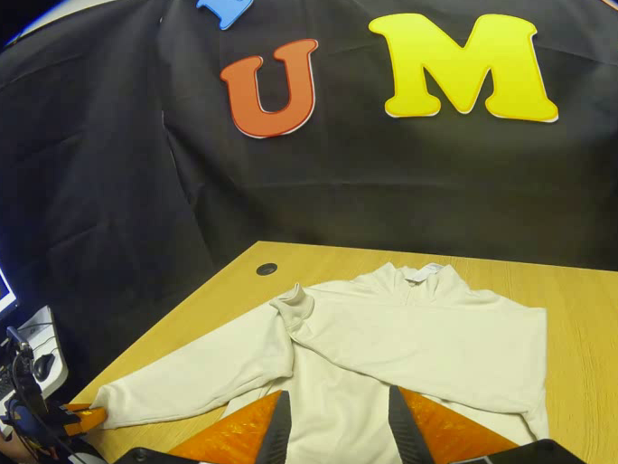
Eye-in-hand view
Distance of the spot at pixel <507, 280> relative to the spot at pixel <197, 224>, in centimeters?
96.9 centimeters or so.
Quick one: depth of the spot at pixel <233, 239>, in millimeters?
I'd say 996 millimeters.
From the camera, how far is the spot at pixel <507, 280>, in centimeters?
Approximately 48.2 centimeters.
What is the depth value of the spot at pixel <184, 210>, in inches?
37.7 inches from the camera.
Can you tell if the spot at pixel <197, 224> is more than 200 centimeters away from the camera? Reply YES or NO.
NO
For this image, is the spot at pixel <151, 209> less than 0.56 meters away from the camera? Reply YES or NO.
NO
